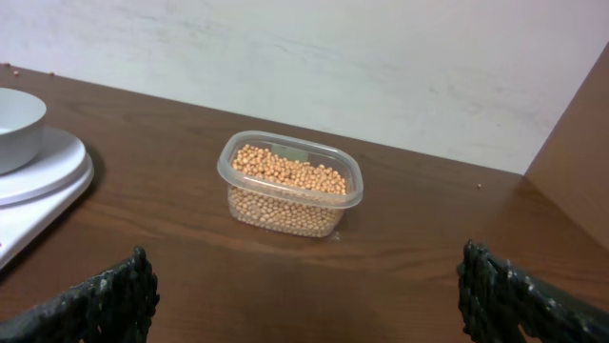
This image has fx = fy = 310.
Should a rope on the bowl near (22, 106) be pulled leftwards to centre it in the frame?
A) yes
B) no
B
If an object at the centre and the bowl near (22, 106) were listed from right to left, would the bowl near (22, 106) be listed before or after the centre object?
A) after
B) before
A
